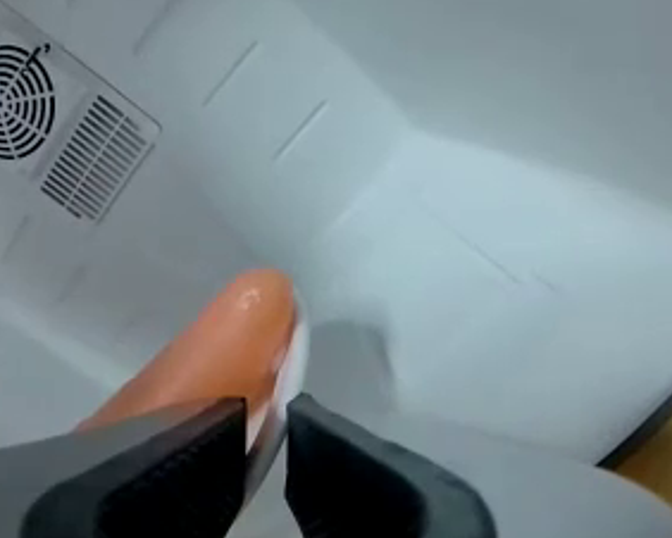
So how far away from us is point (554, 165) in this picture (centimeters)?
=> 14.4 centimeters
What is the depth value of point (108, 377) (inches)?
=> 11.8 inches
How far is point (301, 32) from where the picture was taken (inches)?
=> 8.0 inches
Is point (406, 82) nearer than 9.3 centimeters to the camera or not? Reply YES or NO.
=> NO
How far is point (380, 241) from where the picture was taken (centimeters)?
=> 23.0 centimeters
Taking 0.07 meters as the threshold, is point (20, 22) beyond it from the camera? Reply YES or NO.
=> YES
